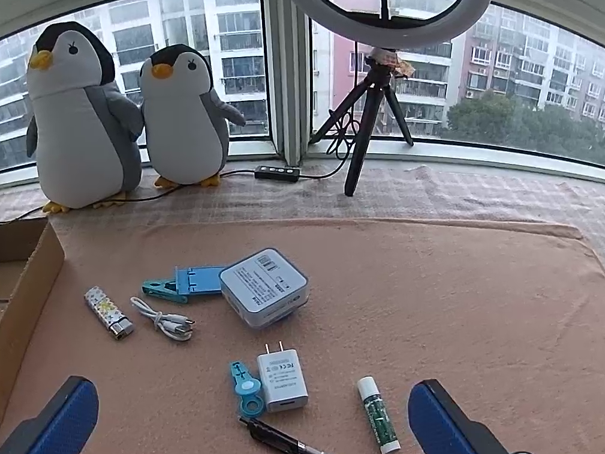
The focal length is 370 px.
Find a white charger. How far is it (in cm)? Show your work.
Pixel: (282, 378)
Endpoints: (261, 383), (302, 374)
Apparent span = sqrt((302 - 261)^2 + (383 - 374)^2) = 42 px
Real span ≈ 3.6 cm
Depth = focal length * real span / apparent span = 370 * 3.6 / 42 = 31.7 cm
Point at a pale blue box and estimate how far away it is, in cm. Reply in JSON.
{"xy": [262, 286], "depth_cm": 36.1}
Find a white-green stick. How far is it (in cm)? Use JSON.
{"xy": [379, 415], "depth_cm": 27.9}
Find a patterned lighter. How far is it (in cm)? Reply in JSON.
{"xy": [108, 310], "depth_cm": 38.8}
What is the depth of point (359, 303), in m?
0.384
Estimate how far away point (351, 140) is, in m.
0.550
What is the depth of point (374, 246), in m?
0.446
